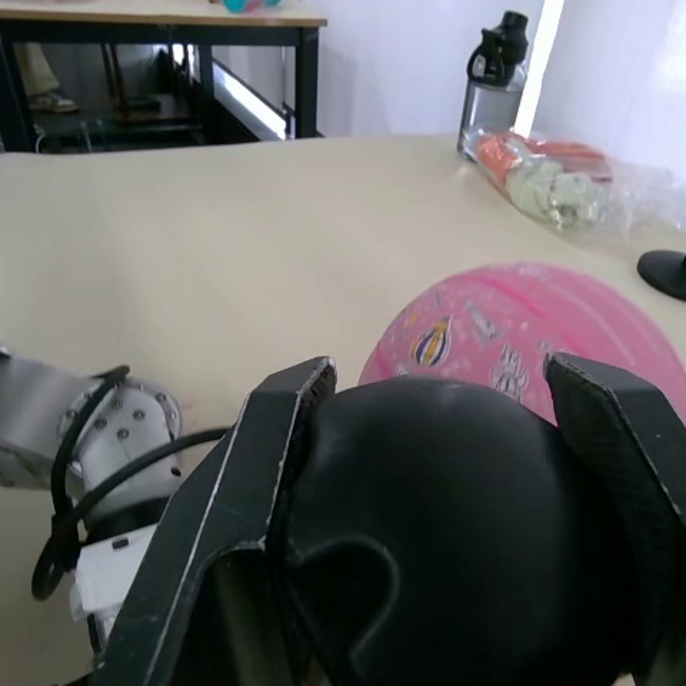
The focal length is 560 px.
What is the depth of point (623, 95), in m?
0.857
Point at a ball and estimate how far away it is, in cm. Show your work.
Position in the image: (486, 325)
Opposite edges: (400, 313), (683, 370)
Size in the image = √((683 - 400)² + (370 - 313)²) = 289 px
True size ≈ 14.0 cm
Depth = focal length · true size / size in the image = 560 · 14.0 / 289 = 27.1 cm
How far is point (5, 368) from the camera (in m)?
0.279
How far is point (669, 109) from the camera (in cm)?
79.7
